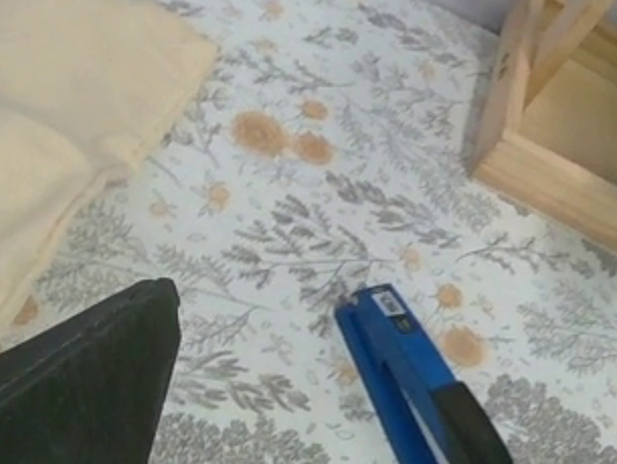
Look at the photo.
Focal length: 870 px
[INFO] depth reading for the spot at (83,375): 117mm.
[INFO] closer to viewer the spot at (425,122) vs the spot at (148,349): The spot at (148,349).
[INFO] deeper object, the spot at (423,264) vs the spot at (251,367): The spot at (423,264).
